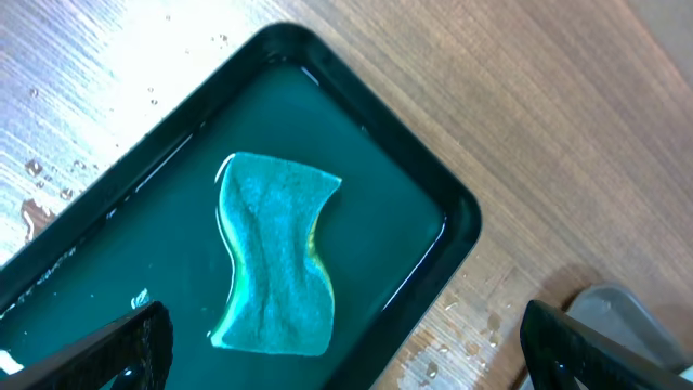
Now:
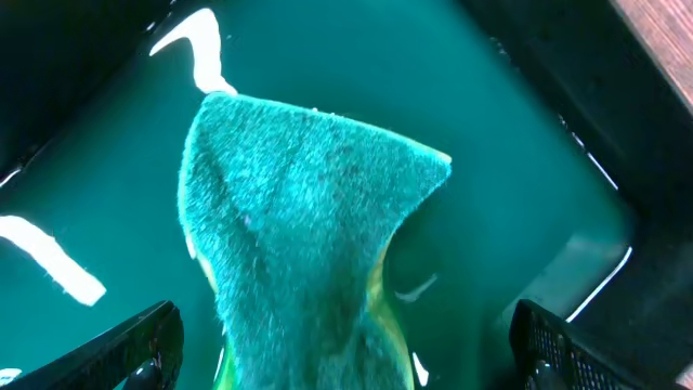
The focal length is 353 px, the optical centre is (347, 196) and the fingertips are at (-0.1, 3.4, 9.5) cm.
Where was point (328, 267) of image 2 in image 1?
[287, 226]
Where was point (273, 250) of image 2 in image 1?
[262, 221]
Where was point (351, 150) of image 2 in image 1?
[296, 175]
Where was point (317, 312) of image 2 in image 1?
[283, 245]
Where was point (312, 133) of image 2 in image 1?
[279, 168]
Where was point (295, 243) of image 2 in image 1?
[272, 216]
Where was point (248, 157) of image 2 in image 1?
[252, 179]
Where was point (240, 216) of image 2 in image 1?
[247, 206]
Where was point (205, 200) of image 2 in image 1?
[233, 198]
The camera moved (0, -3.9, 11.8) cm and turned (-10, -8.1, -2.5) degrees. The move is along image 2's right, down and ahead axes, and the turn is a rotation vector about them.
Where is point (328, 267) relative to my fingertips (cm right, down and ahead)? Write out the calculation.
Match in image 1: (287, 226)
Lens distortion: small
Corrected for the turn = (287, 226) rotated by (10, 8.1, 2.5) degrees = (338, 163)
Parallax in y = 163 - 267 = -104 px
Pixels from centre = 163 - 196 = -33 px
Depth = (focal length × move down - pixels from centre × move ahead) / parallax = (353 × (-3.9) - (-33) × 11.8) / (-104) = (-1376.7 - (-389.4)) / (-104) = -987.3 / (-104) = 9.5 cm
Right of the camera = (x - centre x) × depth / focal length = (328 - 347) × 9.5 / 353 = -0.5 cm
Down from the camera = (y - centre y) × depth / focal length = (267 - 196) × 9.5 / 353 = 1.9 cm
From the fingertips = (right, down, depth) - fingertips = (-0.5, 1.9, 9.5) - (-0.1, 3.4, 9.5) = (-0.4, -1.5, 0.0) cm
Is that point where the fingertips would close? maybe
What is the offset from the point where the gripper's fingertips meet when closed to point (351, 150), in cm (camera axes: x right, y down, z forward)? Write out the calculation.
Match in image 1: (296, 175)
Lens distortion: small
Corrected for the turn = (296, 175) rotated by (10, 8.1, 2.5) degrees = (348, 111)
Parallax in y = 111 - 150 = -39 px
Pixels from centre = 111 - 196 = -85 px
Depth = (focal length × move down - pixels from centre × move ahead) / parallax = (353 × (-3.9) - (-85) × 11.8) / (-39) = (-1376.7 - (-1003)) / (-39) = -373.7 / (-39) = 9.6 cm
Right of the camera = (x - centre x) × depth / focal length = (351 - 347) × 9.6 / 353 = 0.1 cm
Down from the camera = (y - centre y) × depth / focal length = (150 - 196) × 9.6 / 353 = -1.3 cm
From the fingertips = (right, down, depth) - fingertips = (0.1, -1.3, 9.6) - (-0.1, 3.4, 9.5) = (0.2, -4.7, 0.1) cm
Is that point where the fingertips would close? no
